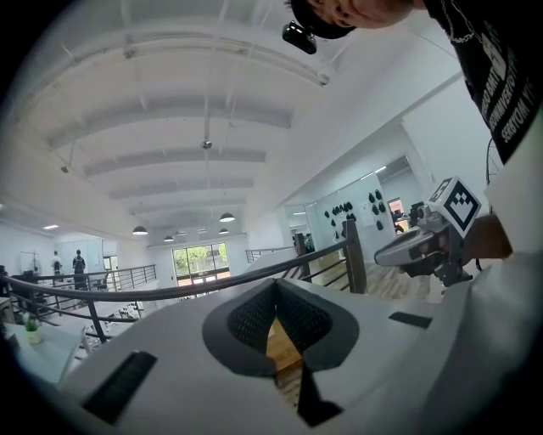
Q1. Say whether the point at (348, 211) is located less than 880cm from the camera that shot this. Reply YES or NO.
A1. YES

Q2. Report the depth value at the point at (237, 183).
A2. 470.8cm

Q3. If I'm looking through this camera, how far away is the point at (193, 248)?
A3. 558.9cm

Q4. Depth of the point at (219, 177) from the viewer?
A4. 422.8cm

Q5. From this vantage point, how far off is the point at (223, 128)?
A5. 237.0cm

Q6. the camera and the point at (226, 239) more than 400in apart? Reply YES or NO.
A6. NO

